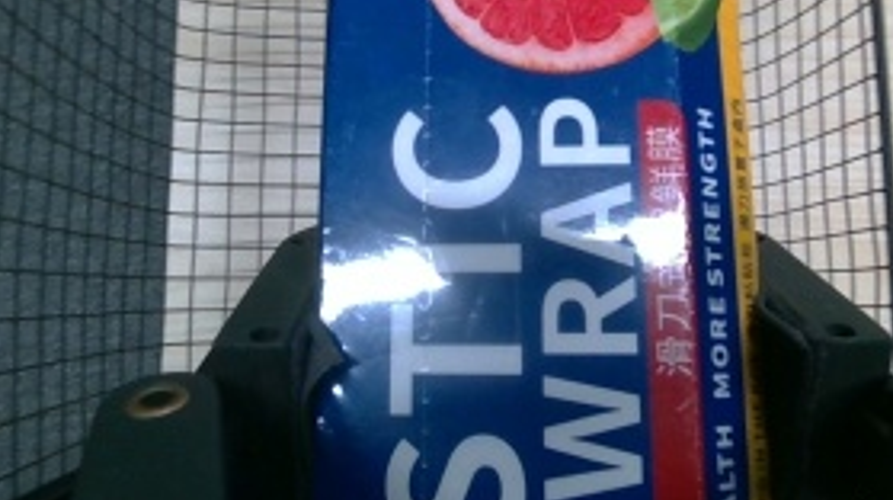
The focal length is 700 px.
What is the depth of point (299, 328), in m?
0.076
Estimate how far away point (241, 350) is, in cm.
7.2
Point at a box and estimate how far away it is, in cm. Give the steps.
Location: (542, 459)
Endpoints: (324, 227), (750, 227)
Span in the image = 750 - 324 = 426 px
Actual span: about 4.9 cm
Depth = focal length * actual span / span in the image = 700 * 4.9 / 426 = 8.1 cm
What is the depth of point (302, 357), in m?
0.076
